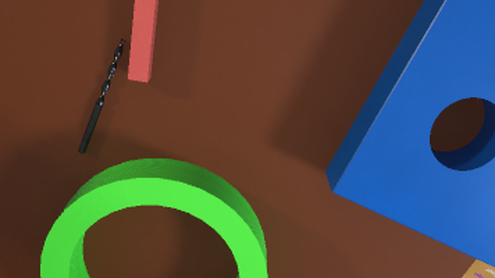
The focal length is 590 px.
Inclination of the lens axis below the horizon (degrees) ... 72
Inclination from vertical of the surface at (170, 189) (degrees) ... 90
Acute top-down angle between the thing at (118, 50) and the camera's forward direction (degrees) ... 24
